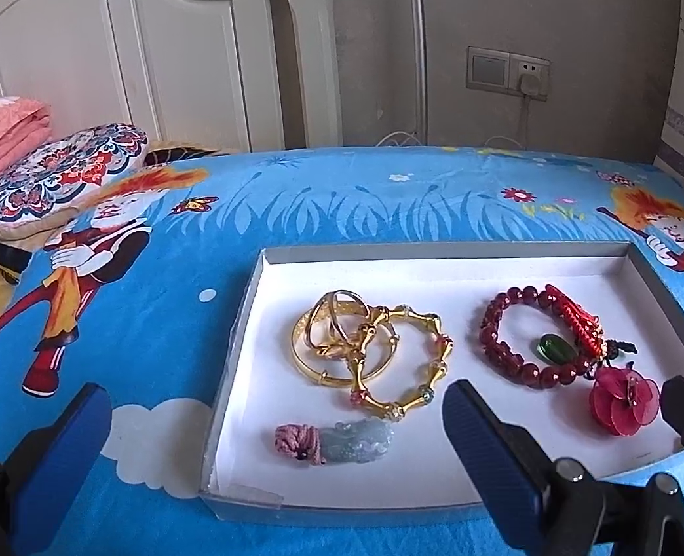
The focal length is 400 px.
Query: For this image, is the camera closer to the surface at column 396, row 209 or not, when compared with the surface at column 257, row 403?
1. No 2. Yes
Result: 1.
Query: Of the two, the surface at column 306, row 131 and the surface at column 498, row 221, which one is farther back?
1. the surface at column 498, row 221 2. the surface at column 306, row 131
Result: 2.
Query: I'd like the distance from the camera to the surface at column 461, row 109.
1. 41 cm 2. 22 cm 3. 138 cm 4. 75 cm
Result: 4.
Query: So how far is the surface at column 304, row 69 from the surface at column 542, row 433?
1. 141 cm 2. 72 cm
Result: 2.
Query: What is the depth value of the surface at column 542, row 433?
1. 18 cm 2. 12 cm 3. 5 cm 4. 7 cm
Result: 1.
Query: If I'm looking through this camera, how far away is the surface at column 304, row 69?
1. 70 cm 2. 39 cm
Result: 1.
